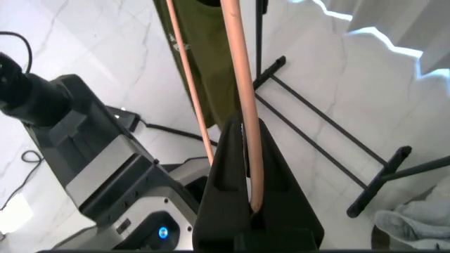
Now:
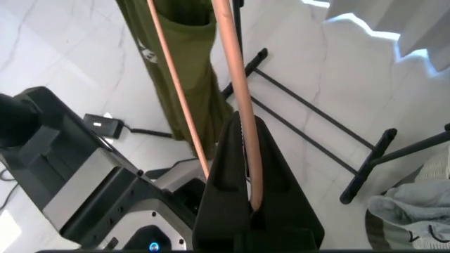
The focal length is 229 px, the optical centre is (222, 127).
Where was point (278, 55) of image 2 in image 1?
[296, 64]
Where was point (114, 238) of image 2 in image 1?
[127, 219]
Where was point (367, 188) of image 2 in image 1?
[376, 204]
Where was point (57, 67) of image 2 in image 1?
[83, 59]
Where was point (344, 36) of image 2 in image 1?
[364, 50]
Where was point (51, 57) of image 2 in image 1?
[79, 49]
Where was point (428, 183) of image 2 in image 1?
[439, 202]
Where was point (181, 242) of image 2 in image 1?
[189, 229]
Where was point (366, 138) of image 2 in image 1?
[379, 153]
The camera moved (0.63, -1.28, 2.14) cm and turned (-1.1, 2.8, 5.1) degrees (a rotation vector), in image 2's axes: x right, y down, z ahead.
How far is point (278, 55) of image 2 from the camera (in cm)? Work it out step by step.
Match in image 1: (296, 64)
Lens distortion: small
Corrected for the turn = (296, 64) rotated by (1.1, -2.8, -5.1) degrees = (278, 54)
Disparity in y = 54 - 55 = -1 px, too small to triangulate
Depth by eye ≈ 122.9 cm
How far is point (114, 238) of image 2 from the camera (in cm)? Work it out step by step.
Match in image 1: (127, 219)
Lens distortion: small
Corrected for the turn = (127, 219) rotated by (1.1, -2.8, -5.1) degrees = (123, 224)
Disparity in y = 224 - 238 = -14 px
Pixels from centre = 224 - 127 = 97 px
Depth = (focal length · move down - pixels from centre · move ahead) / disparity = (229 · (-1.28) - 97 · 2.14) / (-14) = (-293.12 - 207.58) / (-14) = -500.7 / (-14) = 35.8 cm
